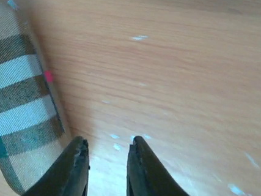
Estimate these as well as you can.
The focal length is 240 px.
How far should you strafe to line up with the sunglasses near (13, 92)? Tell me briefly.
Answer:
0.069 metres to the left, approximately.
